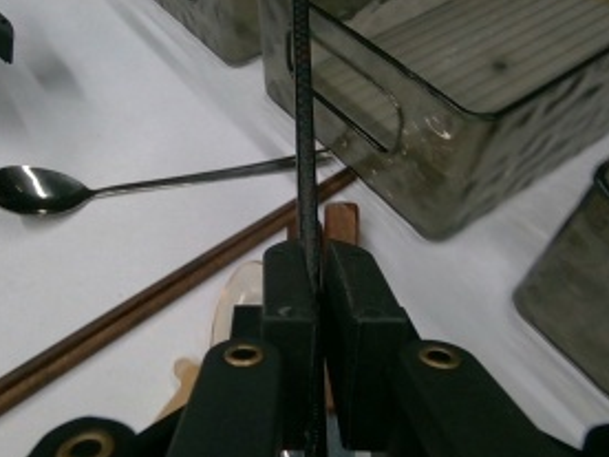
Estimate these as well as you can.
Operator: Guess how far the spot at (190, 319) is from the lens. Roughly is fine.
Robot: 8 inches
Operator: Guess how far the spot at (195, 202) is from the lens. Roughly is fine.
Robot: 10 inches
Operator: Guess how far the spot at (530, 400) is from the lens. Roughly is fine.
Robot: 7 inches
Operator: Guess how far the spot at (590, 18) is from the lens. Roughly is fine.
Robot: 13 inches
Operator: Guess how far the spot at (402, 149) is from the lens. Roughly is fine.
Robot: 8 inches
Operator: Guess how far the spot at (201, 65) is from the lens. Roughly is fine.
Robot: 13 inches
